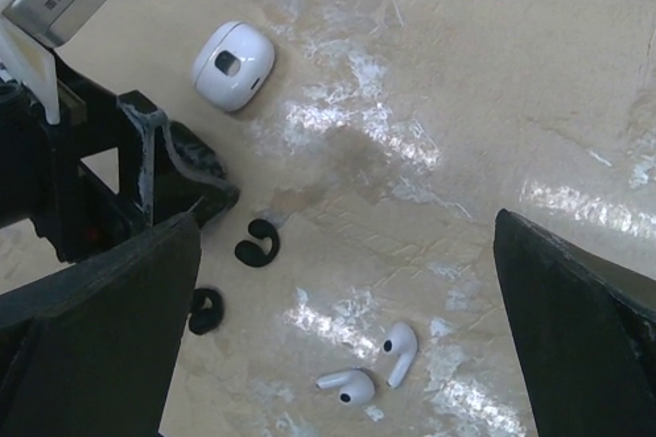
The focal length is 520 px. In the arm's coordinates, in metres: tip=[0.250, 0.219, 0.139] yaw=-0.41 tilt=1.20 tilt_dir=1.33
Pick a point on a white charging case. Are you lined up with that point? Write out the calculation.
White charging case: pixel (235, 61)
Where the gripper would land if lowered vertically: (444, 263)
Error right in the image ≈ -0.113 m
Error up in the image ≈ 0.119 m
Image right, in the arm's axes = (cos(yaw), sin(yaw)) = (cos(-0.41), sin(-0.41)) = (0.917, -0.399)
Image up, in the arm's axes = (-sin(yaw), cos(yaw)) = (0.399, 0.917)
Move = error right × image right + error up × image up = -0.113 × (0.917, -0.399) + 0.119 × (0.399, 0.917) = (-0.056, 0.154) m
Target = tip + move = (0.250, 0.219) + (-0.056, 0.154) = (0.194, 0.373) m
Length of the move = √((-0.056)² + 0.154²) = 0.164 m
Lined up (within 0.02 m)? 0.164 ≥ 0.02, so no
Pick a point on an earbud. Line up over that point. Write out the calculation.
Earbud: pixel (355, 384)
Where the gripper would land if lowered vertically: (444, 263)
Error right in the image ≈ -0.045 m
Error up in the image ≈ -0.058 m
Image right, in the arm's axes = (cos(yaw), sin(yaw)) = (cos(-0.41), sin(-0.41)) = (0.917, -0.399)
Image up, in the arm's axes = (-sin(yaw), cos(yaw)) = (0.399, 0.917)
Move = error right × image right + error up × image up = -0.045 × (0.917, -0.399) + (-0.058) × (0.399, 0.917) = (-0.064, -0.035) m
Target = tip + move = (0.250, 0.219) + (-0.064, -0.035) = (0.186, 0.184) m
Length of the move = √((-0.064)² + (-0.035)²) = 0.073 m
Lined up before moving (within 0.02 m)? 0.073 ≥ 0.02, so no
